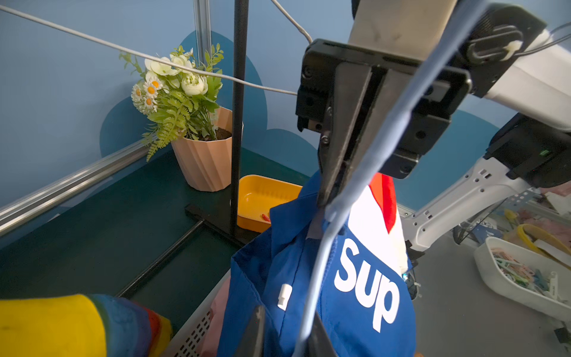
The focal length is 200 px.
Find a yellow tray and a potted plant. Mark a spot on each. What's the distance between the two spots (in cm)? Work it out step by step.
Yellow tray: pixel (262, 192), depth ≈ 63.3 cm
Potted plant: pixel (175, 95), depth ≈ 37.6 cm
Gap across the image ≈ 22.1 cm
Depth gap = 63.3 - 37.6 = 25.7 cm
Distance = √(gap across the image² + depth gap²) = √(22.1² + 25.7²) = 33.9 cm
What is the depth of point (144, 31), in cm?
49.6
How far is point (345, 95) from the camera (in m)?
0.123
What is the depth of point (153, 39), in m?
0.519
